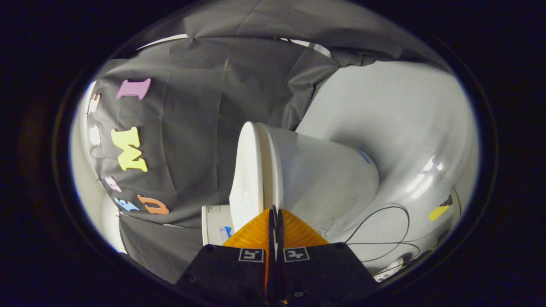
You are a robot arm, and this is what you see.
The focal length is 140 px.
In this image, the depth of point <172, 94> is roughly 0.571 m.
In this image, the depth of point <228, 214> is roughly 0.553 m.
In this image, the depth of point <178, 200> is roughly 0.952 m.
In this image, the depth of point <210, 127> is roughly 0.823 m.
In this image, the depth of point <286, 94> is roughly 0.876 m.
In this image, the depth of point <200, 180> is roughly 0.984 m.
